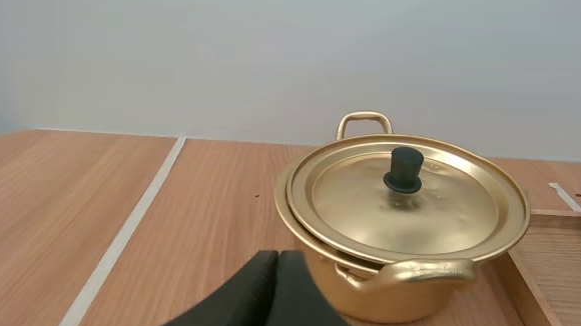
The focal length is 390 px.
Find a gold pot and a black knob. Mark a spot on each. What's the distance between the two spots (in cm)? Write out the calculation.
Gold pot: pixel (396, 299), depth ~ 24.1 cm
Black knob: pixel (404, 169), depth ~ 26.7 cm
Offset in the image plane ~ 8.1 cm
Depth offset = 26.7 - 24.1 = 2.6 cm
Total distance = sqrt(offset in the image plane**2 + depth offset**2) = sqrt(8.1**2 + 2.6**2) = 8.5 cm
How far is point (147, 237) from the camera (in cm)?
32.8
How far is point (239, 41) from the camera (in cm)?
42.3
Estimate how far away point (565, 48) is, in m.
0.43
